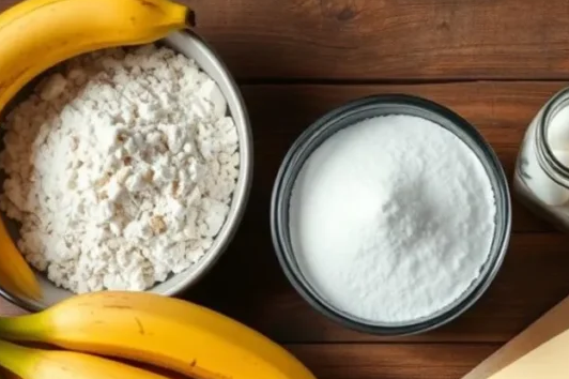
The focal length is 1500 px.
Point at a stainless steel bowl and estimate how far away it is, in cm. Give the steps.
Position in the image: (237, 197)
Edges: (40, 309), (237, 86)
Span in pixels = sqrt((237 - 40)**2 + (309 - 86)**2) = 298 px
Real span ~ 14.9 cm
Depth = focal length * real span / span in pixels = 1500 * 14.9 / 298 = 75.0 cm
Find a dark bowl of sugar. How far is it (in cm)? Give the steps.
Position in the image: (391, 215)
Edges: (289, 149), (492, 278)
Span in pixels = sqrt((492 - 289)**2 + (278 - 149)**2) = 241 px
Real span ~ 12.0 cm
Depth = focal length * real span / span in pixels = 1500 * 12.0 / 241 = 74.7 cm
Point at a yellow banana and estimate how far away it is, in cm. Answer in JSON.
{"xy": [181, 348], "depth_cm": 70.9}
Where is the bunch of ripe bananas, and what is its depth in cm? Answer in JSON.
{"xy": [83, 364], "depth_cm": 68.6}
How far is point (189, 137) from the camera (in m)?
0.745
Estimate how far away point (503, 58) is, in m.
0.805
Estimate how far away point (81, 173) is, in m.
0.729
